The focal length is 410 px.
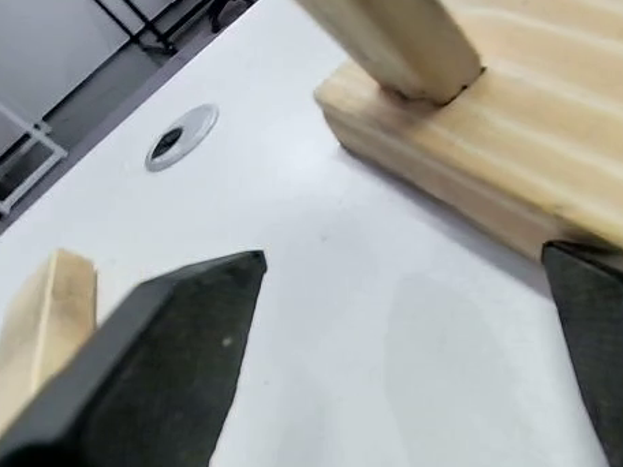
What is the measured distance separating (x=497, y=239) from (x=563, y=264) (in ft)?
0.131

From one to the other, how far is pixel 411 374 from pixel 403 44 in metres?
0.094

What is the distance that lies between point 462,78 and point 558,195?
2.21 inches

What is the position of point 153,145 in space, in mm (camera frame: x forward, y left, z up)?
(337, 117, 67)

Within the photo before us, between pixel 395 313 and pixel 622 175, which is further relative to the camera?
pixel 395 313

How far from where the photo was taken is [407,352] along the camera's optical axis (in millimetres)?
118

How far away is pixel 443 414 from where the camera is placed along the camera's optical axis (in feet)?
0.338

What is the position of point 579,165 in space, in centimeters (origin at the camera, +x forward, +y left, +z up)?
(8.9, -6.2, 1.6)

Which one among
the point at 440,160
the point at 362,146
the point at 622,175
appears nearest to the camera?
the point at 622,175

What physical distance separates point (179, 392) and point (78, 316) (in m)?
0.176

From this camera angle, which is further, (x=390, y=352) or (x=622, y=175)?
(x=390, y=352)

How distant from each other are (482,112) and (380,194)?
0.058m

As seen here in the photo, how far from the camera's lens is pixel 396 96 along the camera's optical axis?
0.486 feet

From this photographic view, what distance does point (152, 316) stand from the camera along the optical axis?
6.4cm

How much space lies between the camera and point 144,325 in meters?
0.063

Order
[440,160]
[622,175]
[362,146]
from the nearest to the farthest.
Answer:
[622,175]
[440,160]
[362,146]

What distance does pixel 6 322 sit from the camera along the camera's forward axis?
0.235 metres

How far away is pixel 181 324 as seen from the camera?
0.069 metres

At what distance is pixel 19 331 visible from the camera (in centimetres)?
21.6

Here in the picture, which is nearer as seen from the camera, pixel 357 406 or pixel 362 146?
pixel 357 406

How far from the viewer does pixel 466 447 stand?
0.313 feet

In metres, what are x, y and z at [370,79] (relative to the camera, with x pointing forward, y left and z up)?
(0.166, -0.024, 0.062)
